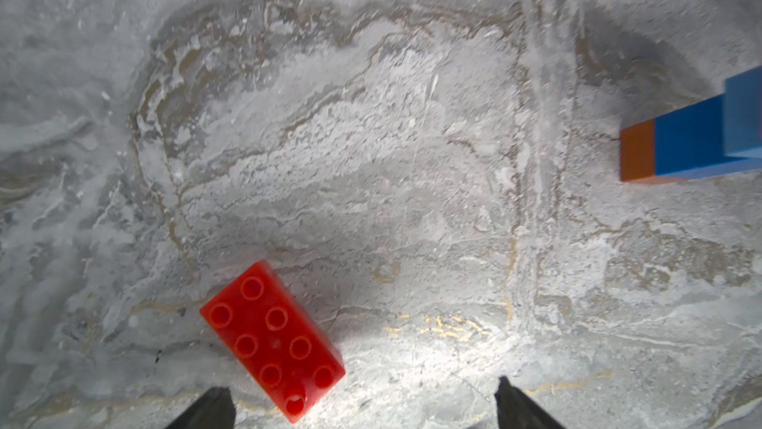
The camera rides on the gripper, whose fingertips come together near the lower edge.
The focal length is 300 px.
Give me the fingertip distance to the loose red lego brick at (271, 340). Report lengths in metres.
0.053 meters.
